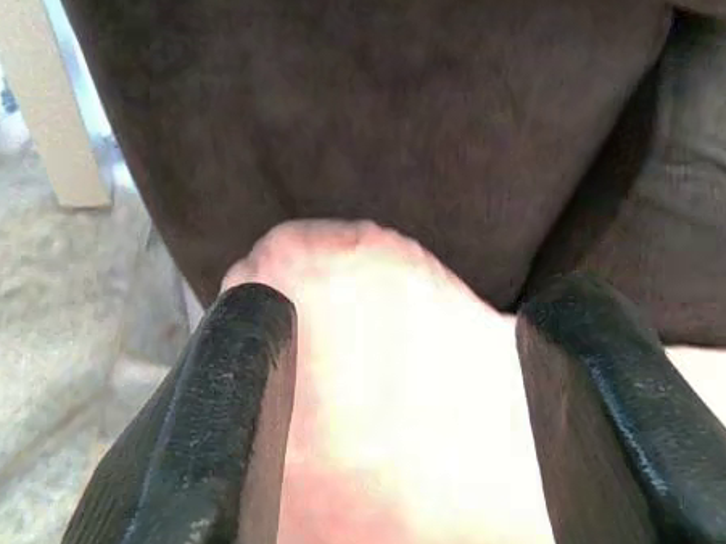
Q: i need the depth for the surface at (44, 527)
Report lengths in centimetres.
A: approximately 49.3 centimetres
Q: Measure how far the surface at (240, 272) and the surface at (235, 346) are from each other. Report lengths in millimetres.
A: approximately 219 millimetres
